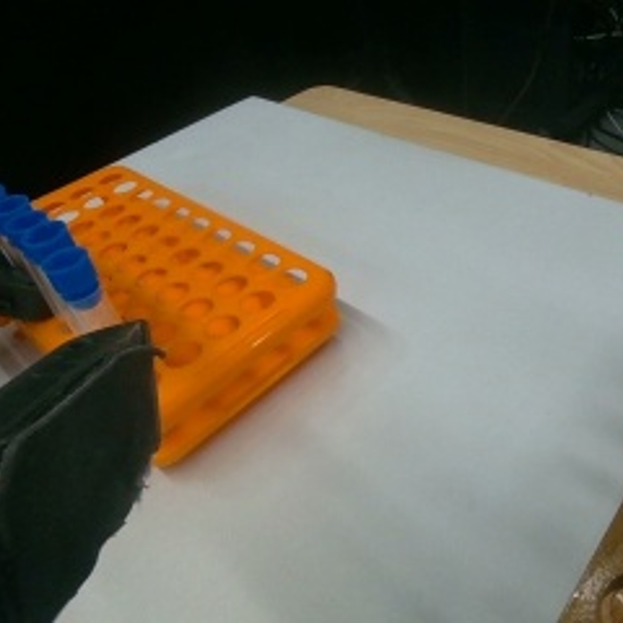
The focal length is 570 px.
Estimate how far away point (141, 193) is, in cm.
38.9
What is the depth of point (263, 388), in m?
0.284
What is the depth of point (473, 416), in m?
0.272
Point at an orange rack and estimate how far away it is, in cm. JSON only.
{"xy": [234, 299], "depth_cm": 28.5}
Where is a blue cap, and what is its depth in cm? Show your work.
Pixel: (66, 266)
Opposite edges: (59, 249), (88, 308)
Apparent size = sqrt((88 - 59)^2 + (308 - 249)^2) = 66 px
Physical size: about 2.3 cm
Depth = focal length * physical size / apparent size = 570 * 2.3 / 66 = 19.9 cm
